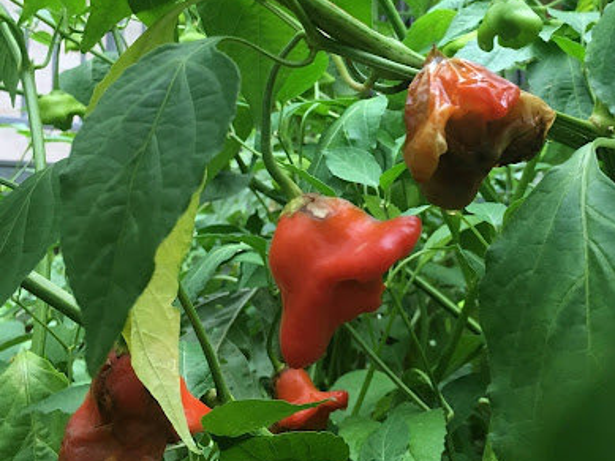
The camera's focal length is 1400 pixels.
- the red pepper at column 331, row 269 real width (millimeters): 43
- the green leaf at column 138, row 177 longest dimension (millimeters): 93
- est. length of the yellowing leaf at column 162, row 324 (millimeters): 75
- the curved stem at column 267, row 127 span across (millimeters): 3
